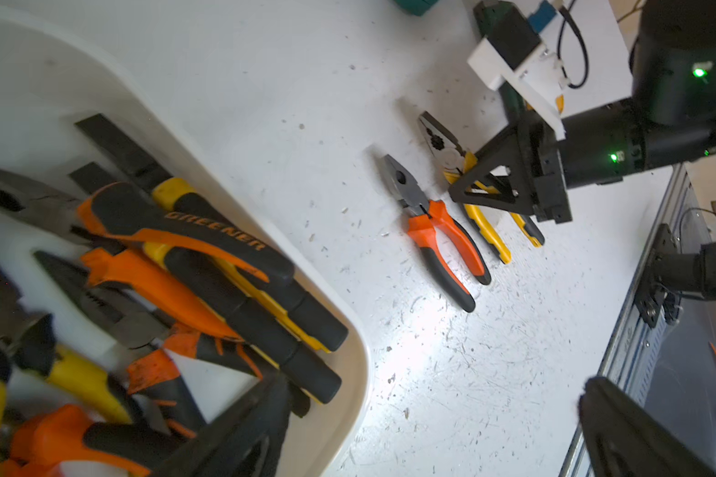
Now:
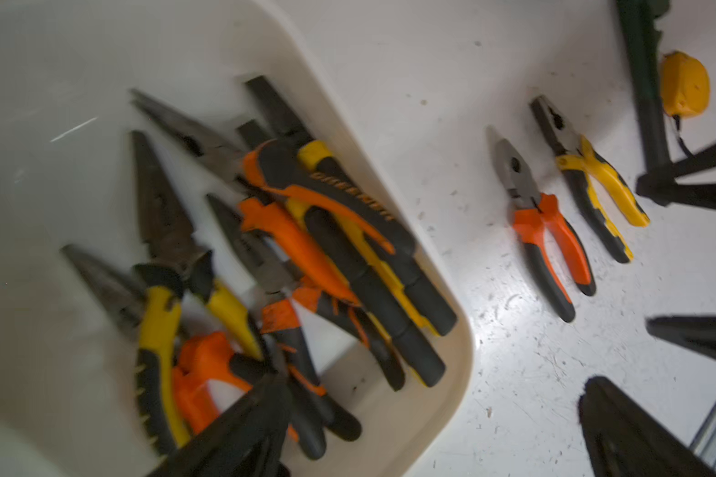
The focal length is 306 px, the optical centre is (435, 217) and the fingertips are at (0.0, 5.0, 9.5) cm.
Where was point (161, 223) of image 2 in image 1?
out of view
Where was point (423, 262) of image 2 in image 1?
[306, 283]
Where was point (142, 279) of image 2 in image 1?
out of view
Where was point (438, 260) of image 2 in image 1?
[319, 279]
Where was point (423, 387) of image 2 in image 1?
[321, 405]
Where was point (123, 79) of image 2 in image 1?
out of view
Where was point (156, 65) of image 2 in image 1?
out of view
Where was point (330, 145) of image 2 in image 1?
[190, 181]
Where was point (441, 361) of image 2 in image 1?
[336, 376]
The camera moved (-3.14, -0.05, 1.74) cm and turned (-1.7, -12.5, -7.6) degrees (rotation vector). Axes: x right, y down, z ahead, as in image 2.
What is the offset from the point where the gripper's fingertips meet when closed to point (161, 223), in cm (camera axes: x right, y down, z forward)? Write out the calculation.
Match in image 1: out of view, so can't triangulate
Depth by eye: about 15.8 cm
Right of the camera = (x - centre x) * depth / focal length = (161 - 435) * 15.8 / 306 = -14.1 cm
Down from the camera = (y - centre y) * depth / focal length = (223 - 217) * 15.8 / 306 = 0.3 cm
Offset = (right, down, depth) - fingertips = (-14.1, 0.3, 15.8) - (0.0, 5.0, 9.5) = (-14.1, -4.7, 6.3) cm
Between the fingers? no
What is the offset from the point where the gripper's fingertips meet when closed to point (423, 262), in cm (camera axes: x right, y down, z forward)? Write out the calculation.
Match in image 1: (306, 283)
Lens distortion: small
Without the rotation = (306, 283) rotated by (1.7, 12.5, 7.6) degrees = (373, 257)
Disparity in x = 373 - 423 = -50 px
Pixels from centre = 373 - 435 = -62 px
Depth = (focal length * move right - pixels from centre * move ahead) / disparity = (306 * (-3.14) - (-62) * 1.74) / (-50) = (-960.84 - (-107.88)) / (-50) = -852.96 / (-50) = 17.1 cm
Right of the camera: about -0.7 cm
Down from the camera: about 2.3 cm
Offset = (right, down, depth) - fingertips = (-0.7, 2.3, 17.1) - (0.0, 5.0, 9.5) = (-0.7, -2.7, 7.6) cm
Between the fingers? no
